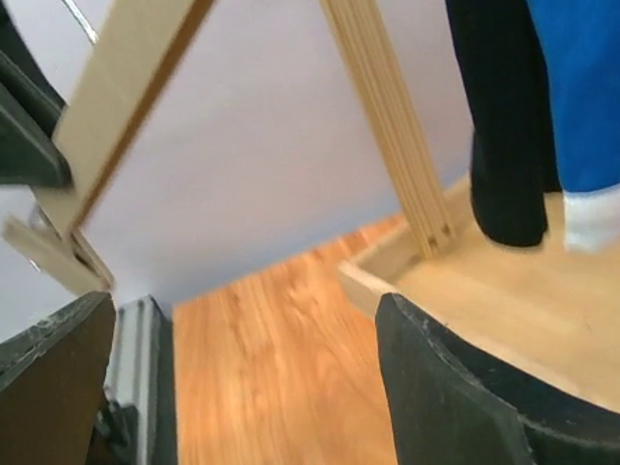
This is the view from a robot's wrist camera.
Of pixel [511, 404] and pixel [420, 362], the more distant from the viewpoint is pixel [420, 362].
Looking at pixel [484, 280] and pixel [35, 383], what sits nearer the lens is pixel [35, 383].
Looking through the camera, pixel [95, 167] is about 22.0 cm away.
